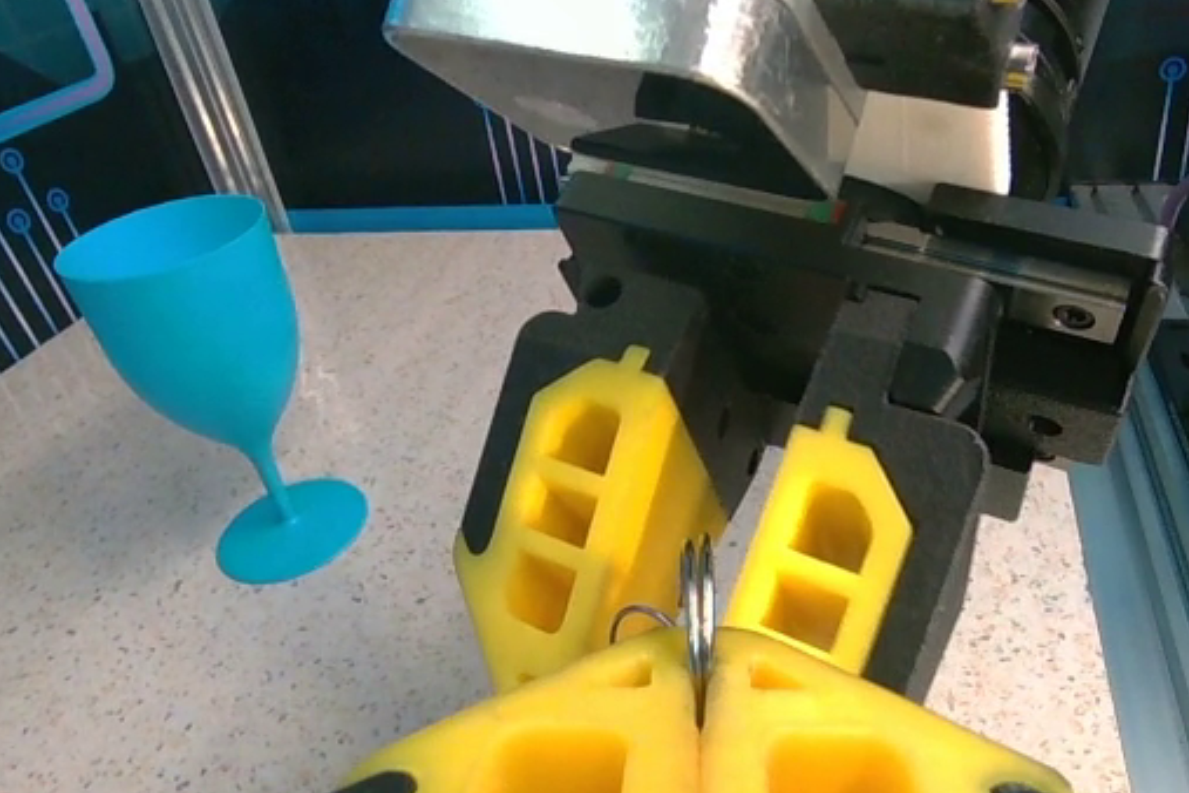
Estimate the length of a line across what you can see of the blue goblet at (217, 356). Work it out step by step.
Actual span ≈ 18.2 cm
Opposite edges: (144, 210), (322, 564)
Span in the image = sqrt((322 - 144)^2 + (564 - 210)^2) = 396 px
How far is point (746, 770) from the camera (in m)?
0.065
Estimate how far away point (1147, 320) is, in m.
0.126
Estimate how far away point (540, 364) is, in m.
0.139
